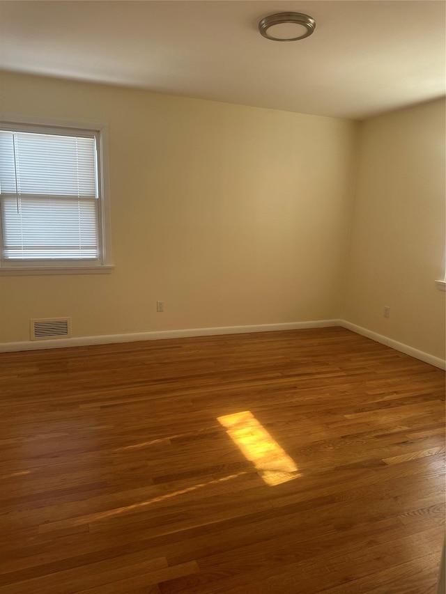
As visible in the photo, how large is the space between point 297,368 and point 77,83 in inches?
132

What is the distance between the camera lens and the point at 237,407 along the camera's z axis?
9.61 feet

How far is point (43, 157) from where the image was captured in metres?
3.72

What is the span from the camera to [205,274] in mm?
4477

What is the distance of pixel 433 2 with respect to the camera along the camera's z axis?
2090mm

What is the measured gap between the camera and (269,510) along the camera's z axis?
191 centimetres

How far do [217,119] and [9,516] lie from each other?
12.6ft

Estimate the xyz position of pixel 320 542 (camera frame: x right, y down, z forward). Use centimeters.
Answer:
(42, 107, 174)

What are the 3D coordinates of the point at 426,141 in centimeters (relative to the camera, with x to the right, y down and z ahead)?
(201, -154, 395)

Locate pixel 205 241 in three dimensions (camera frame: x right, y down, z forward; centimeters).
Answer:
(-19, -61, 441)

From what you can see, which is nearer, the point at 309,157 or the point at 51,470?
the point at 51,470

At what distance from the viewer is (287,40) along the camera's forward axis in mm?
2578

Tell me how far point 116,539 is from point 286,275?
362 cm

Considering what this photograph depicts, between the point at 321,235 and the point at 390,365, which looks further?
the point at 321,235

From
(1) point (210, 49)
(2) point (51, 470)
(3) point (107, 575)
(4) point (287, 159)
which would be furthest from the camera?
(4) point (287, 159)

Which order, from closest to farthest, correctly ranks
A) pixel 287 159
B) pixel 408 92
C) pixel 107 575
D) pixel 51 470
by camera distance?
pixel 107 575, pixel 51 470, pixel 408 92, pixel 287 159

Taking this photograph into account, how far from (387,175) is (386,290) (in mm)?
1290

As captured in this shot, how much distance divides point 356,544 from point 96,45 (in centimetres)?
338

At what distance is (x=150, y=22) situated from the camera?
7.98ft

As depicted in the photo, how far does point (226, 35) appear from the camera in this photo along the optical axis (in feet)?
8.41

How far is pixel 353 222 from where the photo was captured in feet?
16.5

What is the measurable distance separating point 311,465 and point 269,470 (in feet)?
0.83

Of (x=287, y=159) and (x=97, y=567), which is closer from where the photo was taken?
(x=97, y=567)
